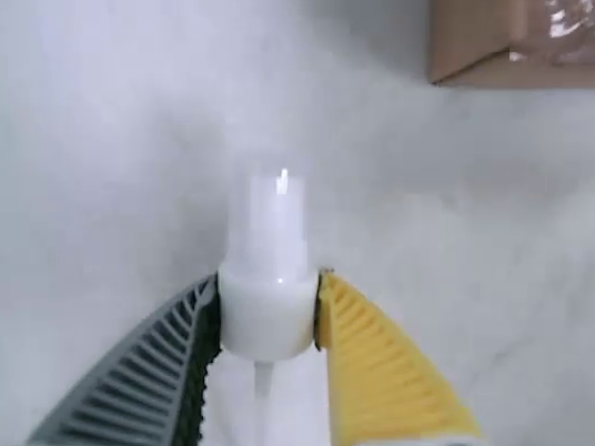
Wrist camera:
Depth comparison of the spot at pixel [270, 225] and the spot at pixel [205, 223]: the farther is the spot at pixel [205, 223].
In camera coordinates, the spot at pixel [1, 124] has a depth of 150mm.
Measured point to point, the spot at pixel [1, 124] and the spot at pixel [205, 223] are 69mm apart.
